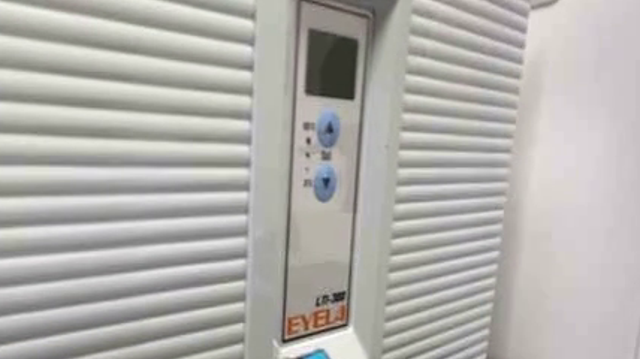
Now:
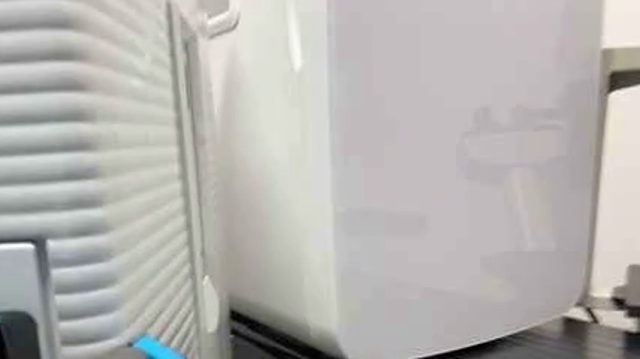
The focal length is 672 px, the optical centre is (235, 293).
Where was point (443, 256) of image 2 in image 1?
out of view
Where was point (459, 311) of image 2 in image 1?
out of view
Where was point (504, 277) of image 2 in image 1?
out of view
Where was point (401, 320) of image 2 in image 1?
out of view
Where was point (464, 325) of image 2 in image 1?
out of view
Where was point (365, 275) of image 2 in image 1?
out of view
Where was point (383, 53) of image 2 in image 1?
out of view
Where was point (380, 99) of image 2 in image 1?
out of view
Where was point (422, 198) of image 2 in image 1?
out of view
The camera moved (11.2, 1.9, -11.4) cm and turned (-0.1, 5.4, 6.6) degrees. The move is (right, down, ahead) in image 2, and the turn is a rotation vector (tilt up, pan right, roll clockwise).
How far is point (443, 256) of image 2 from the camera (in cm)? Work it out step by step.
In image 1: out of view, so can't triangulate
Depth by eye ≈ 45.8 cm
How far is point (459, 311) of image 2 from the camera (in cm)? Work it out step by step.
In image 1: out of view, so can't triangulate
Depth by eye ≈ 47.4 cm
